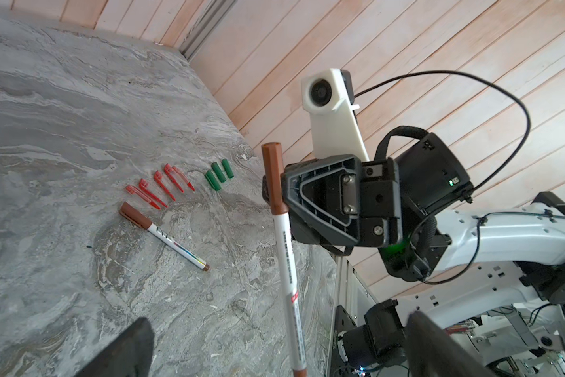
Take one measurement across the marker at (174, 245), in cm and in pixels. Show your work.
Physical size ≈ 14.0 cm
Edges: (121, 206), (208, 270)
Apparent size = sqrt((208 - 121)^2 + (270 - 206)^2) = 108 px
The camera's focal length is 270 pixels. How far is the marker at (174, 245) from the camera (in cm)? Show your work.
Depth = focal length * physical size / apparent size = 270 * 14.0 / 108 = 35.0 cm
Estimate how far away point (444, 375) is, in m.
0.072
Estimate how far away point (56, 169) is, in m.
0.305
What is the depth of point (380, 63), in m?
0.682
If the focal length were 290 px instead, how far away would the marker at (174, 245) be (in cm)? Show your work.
Depth = focal length * physical size / apparent size = 290 * 14.0 / 108 = 37.6 cm
